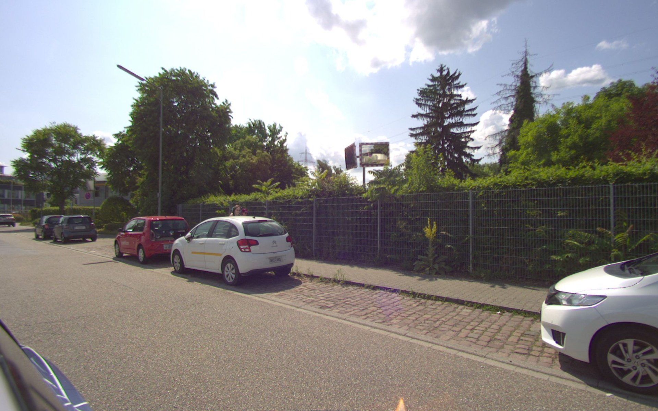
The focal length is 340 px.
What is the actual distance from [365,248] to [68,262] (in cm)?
983

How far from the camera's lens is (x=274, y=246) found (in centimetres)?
780

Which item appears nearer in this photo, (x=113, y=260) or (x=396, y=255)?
(x=396, y=255)

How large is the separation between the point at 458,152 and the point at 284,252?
38.3m

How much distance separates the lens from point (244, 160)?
25.2 metres

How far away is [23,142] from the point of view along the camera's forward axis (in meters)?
38.3

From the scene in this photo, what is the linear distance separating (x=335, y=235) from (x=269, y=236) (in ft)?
12.8

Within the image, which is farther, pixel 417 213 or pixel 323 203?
pixel 323 203

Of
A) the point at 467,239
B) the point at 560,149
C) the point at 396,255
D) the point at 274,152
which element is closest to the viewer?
the point at 467,239

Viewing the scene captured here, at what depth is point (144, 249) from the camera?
10.5 meters

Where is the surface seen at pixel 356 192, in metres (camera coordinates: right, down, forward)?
(1.01, -0.37, 10.63)

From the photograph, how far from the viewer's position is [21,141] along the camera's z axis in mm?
38064

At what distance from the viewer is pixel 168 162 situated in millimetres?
21954

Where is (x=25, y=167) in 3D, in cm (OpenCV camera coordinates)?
(-3325, -402, 3815)

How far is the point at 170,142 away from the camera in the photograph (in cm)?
2189

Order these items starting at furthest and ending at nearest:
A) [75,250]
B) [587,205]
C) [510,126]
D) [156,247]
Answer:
[510,126] → [75,250] → [156,247] → [587,205]

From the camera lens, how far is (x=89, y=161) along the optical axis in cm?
4236

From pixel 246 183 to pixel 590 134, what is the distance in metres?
20.9

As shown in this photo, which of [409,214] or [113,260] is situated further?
[113,260]

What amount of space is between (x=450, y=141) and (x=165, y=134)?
3329 centimetres

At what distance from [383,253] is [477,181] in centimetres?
314

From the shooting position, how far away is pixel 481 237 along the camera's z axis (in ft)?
26.5

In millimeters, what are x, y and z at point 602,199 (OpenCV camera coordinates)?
(5700, -104, 6985)
